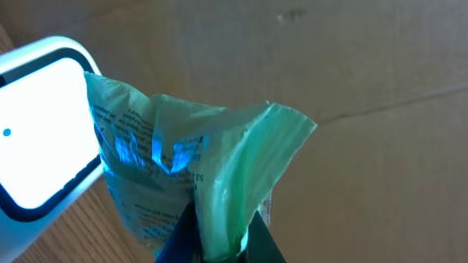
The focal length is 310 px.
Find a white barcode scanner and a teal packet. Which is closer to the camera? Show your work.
White barcode scanner: at (15, 165), depth ≈ 15.0 cm
Teal packet: at (171, 164), depth ≈ 9.1 cm
Compare the depths: 9.1 < 15.0
Closer to the camera: teal packet
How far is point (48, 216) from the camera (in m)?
0.157
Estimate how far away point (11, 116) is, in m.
0.151
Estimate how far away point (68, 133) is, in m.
0.176
